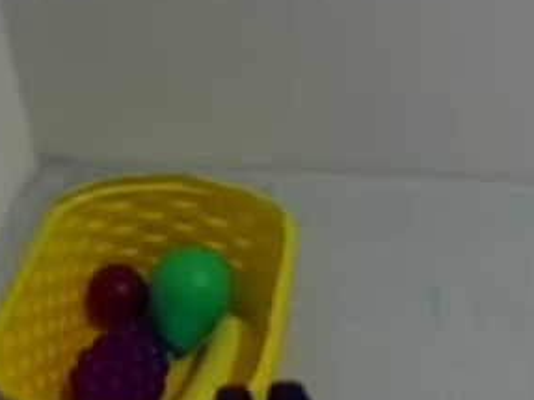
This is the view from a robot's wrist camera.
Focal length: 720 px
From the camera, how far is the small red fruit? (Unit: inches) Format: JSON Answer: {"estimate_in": 21.6}
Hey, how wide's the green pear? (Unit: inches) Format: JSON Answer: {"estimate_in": 2.7}
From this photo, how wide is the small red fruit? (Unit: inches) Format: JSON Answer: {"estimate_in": 2.0}
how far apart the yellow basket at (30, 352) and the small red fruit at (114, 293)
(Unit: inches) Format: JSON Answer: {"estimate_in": 3.6}
